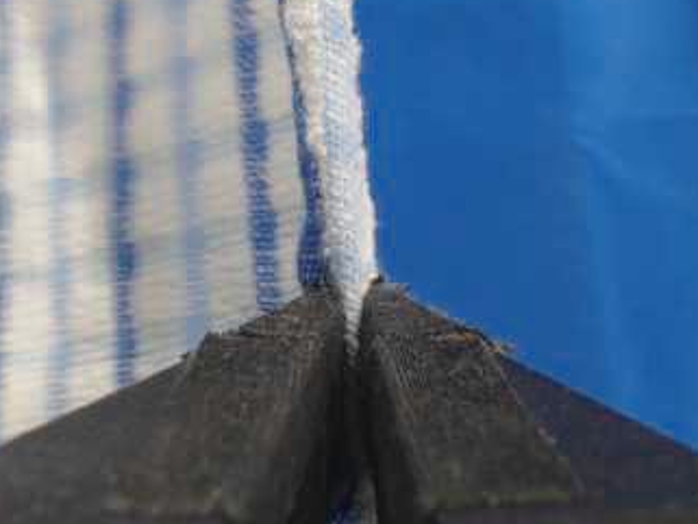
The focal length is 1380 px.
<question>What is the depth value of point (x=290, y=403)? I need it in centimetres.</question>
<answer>about 10.8 centimetres</answer>
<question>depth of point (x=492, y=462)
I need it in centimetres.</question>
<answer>about 9.3 centimetres</answer>
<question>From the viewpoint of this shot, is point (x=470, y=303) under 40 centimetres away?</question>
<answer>yes</answer>
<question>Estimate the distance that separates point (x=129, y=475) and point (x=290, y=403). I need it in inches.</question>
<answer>about 0.8 inches</answer>
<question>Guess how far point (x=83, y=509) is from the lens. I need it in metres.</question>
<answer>about 0.087 metres</answer>
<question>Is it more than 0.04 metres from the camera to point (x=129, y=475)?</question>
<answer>yes</answer>
